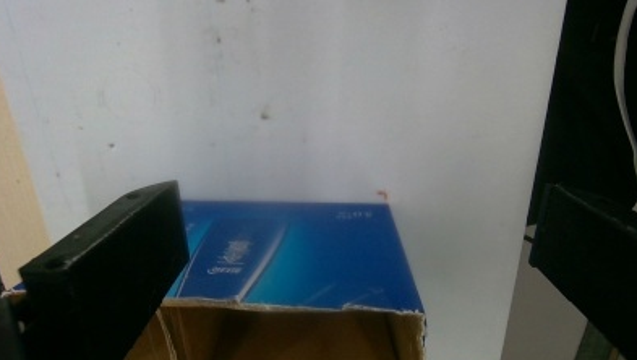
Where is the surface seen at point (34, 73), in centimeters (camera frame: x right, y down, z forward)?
(-25.8, -9.7, 32.2)

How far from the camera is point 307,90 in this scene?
316mm

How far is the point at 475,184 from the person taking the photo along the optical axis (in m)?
0.337

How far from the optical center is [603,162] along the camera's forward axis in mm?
420

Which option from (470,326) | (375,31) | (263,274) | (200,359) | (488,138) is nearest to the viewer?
(263,274)

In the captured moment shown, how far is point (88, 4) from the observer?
11.88 inches

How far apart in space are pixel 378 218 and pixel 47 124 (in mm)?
324

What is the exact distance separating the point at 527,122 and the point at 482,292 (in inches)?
7.25

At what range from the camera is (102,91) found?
32.5 centimetres

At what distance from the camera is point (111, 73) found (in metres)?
0.319

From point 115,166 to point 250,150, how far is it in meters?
0.136

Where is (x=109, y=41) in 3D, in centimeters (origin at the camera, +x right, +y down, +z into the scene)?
(-18.4, -12.2, 31.1)

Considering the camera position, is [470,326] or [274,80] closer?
[274,80]

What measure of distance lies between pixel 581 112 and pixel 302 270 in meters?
0.395

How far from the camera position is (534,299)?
115.1 cm

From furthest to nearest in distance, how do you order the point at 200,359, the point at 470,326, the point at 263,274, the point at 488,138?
the point at 470,326
the point at 488,138
the point at 200,359
the point at 263,274

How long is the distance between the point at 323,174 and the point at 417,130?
0.097m

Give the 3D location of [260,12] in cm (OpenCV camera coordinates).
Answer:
(-4.9, -14.2, 29.8)

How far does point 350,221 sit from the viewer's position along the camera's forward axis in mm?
307

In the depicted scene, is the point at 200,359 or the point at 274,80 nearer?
the point at 200,359

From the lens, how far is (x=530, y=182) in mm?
334

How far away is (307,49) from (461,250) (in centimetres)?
24.9

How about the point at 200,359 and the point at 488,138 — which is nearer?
the point at 200,359
